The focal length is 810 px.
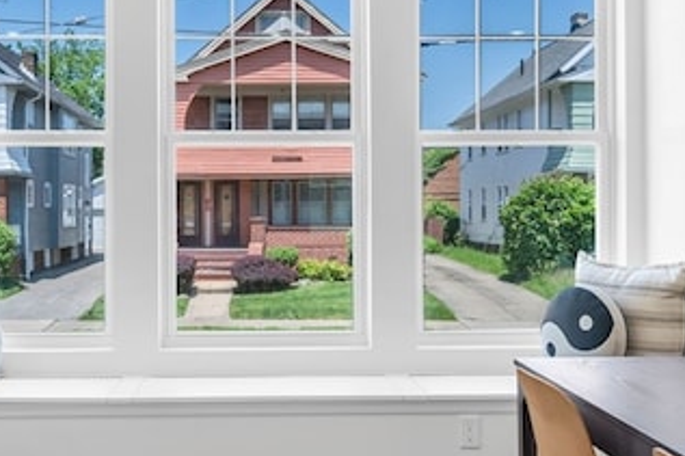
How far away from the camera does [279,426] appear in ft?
10.1

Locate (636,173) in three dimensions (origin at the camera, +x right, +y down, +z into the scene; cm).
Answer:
(125, -23, 362)

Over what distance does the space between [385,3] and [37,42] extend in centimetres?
152

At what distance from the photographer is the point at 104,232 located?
3.46 metres

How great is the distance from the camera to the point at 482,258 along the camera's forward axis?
365 cm

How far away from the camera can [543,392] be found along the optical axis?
1.77m

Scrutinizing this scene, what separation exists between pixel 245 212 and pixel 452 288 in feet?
3.18

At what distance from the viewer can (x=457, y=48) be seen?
3.63 m

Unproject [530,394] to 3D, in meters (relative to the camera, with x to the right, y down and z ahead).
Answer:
(0.41, 0.36, 1.84)

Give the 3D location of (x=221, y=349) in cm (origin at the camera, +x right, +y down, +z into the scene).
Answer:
(-52, 52, 346)

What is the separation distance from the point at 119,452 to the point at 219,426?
1.25 ft

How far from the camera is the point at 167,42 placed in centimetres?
347

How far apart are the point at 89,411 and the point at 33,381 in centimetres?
41

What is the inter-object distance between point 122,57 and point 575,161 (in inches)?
79.7

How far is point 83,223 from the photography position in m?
3.47

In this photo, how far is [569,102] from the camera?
3.68m

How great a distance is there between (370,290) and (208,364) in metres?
0.75

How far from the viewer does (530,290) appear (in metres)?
3.67
